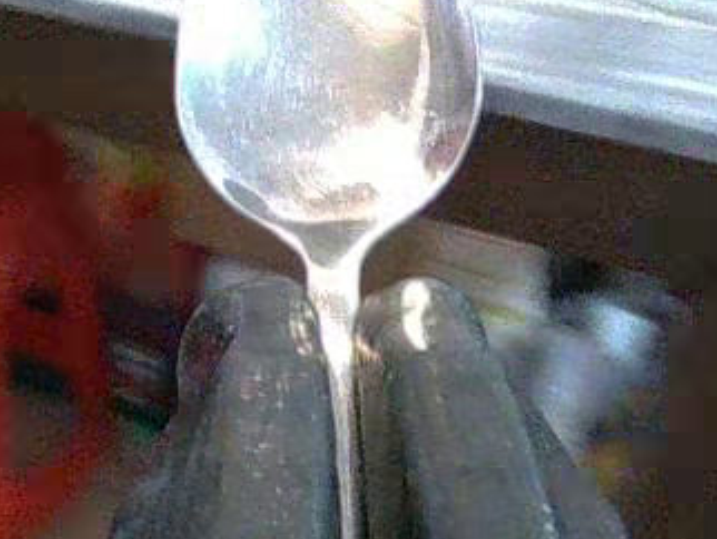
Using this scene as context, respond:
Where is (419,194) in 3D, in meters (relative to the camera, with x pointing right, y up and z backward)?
(0.008, 0.010, -0.119)

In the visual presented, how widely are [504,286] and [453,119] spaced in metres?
0.97

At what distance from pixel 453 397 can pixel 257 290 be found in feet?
0.09

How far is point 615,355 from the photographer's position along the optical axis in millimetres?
1001

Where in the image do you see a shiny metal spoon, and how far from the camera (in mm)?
(326, 21), 121 mm

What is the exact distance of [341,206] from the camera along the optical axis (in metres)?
0.12

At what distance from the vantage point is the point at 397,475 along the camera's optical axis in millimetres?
70

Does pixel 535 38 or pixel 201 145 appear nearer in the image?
pixel 201 145

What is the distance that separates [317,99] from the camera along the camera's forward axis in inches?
4.72

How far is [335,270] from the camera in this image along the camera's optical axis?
0.12m

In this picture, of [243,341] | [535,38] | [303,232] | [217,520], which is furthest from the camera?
[535,38]

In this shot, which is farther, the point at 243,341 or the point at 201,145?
the point at 201,145

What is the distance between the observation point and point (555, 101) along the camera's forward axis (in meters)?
0.46

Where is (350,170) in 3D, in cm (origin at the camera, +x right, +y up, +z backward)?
(-0.1, 1.3, -11.9)

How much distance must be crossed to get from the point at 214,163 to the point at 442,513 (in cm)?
6.9

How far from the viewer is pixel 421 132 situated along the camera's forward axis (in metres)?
0.12

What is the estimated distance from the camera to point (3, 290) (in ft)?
2.69
